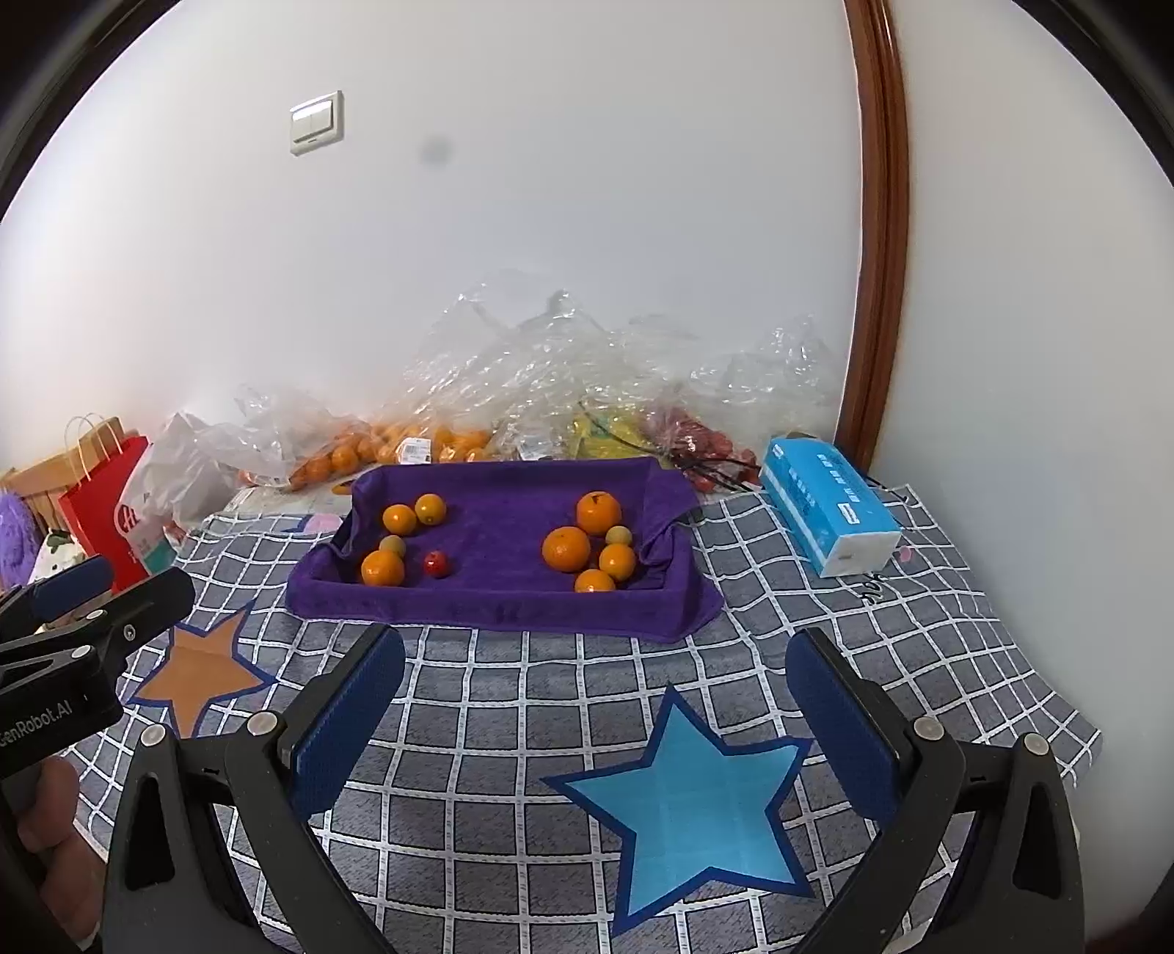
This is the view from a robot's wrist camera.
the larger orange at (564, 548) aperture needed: 1.7 inches
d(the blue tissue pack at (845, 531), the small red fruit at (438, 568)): 14.2 inches
